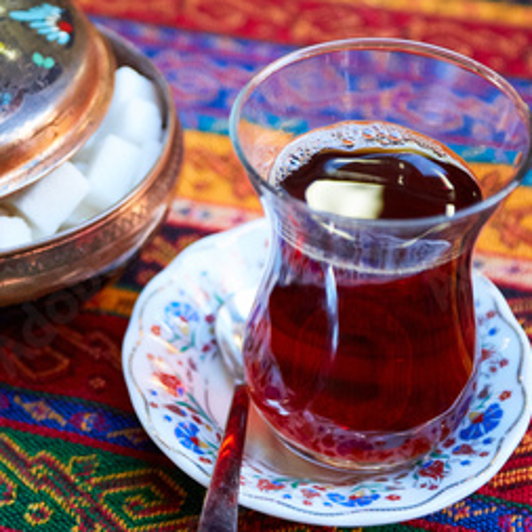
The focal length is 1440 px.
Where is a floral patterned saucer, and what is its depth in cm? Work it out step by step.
Location: (270, 469)
Endpoints: (127, 348), (509, 453)
Apparent span = √((509 − 127)² + (453 − 348)²) = 396 px
Real span ≈ 10.2 cm
Distance from the camera = focal length × real span / apparent span = 1440 × 10.2 / 396 = 37.1 cm
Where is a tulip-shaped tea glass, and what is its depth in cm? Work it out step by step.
Location: (371, 242)
Endpoints: (350, 469), (392, 41)
Apparent span = √((392 − 350)² + (469 − 41)²) = 430 px
Real span ≈ 10.4 cm
Distance from the camera = focal length × real span / apparent span = 1440 × 10.4 / 430 = 34.8 cm
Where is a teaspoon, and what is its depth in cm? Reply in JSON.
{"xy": [232, 436], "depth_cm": 36.2}
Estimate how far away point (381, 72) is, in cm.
36.7
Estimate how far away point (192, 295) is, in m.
0.401
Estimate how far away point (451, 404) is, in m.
0.350
